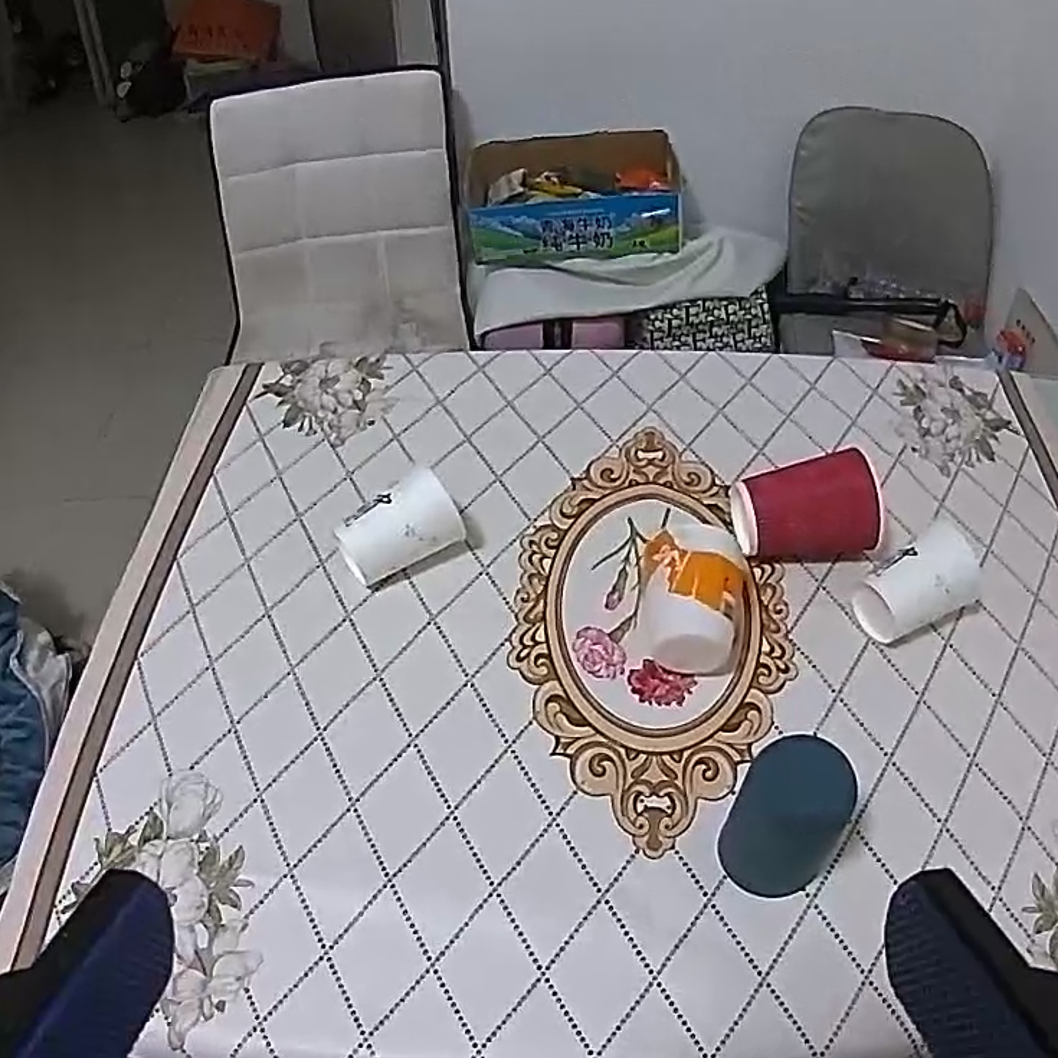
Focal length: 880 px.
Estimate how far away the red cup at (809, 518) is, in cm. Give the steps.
Physical size ~ 8.2 cm
Opposite edges: (796, 462), (820, 563)
Size in the image = sqrt((820 - 796)**2 + (563 - 462)**2) = 104 px
Depth = focal length * physical size / size in the image = 880 * 8.2 / 104 = 69.4 cm
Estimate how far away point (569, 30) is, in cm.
122.4
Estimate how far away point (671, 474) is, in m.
0.77
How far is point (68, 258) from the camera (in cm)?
261.4
